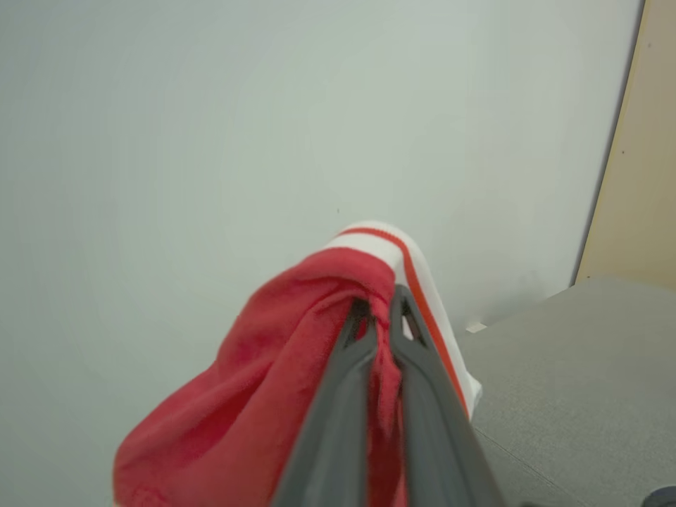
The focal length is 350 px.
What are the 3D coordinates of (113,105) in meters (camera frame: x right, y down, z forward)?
(-0.285, -0.187, 0.464)

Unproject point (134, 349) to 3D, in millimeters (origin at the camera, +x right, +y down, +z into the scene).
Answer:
(-308, 147, 543)

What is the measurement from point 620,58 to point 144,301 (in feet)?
5.597

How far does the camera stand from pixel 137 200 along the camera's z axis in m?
0.503

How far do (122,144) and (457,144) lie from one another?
69.9 centimetres

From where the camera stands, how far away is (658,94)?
1.037 m

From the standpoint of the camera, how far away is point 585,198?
4.480 ft

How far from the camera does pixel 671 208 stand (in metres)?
1.069

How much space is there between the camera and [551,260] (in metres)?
1.302

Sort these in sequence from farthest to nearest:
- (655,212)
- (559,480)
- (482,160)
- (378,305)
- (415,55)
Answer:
1. (655,212)
2. (482,160)
3. (415,55)
4. (559,480)
5. (378,305)

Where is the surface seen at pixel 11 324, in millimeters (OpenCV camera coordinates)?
(-412, 90, 453)

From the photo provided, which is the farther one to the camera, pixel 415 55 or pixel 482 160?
pixel 482 160

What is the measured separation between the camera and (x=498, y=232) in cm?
104.2

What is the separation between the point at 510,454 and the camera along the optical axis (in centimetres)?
44.1

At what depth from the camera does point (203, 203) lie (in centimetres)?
55.3

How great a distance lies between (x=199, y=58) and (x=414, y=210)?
1.690 ft

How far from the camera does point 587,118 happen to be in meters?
1.197

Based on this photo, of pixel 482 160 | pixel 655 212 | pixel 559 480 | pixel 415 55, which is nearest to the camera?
pixel 559 480

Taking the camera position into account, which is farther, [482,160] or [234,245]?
[482,160]

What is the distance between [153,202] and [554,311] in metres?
0.864

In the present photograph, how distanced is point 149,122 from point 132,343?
1.056 ft

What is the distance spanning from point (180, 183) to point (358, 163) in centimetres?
32.6

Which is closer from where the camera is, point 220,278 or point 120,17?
point 120,17
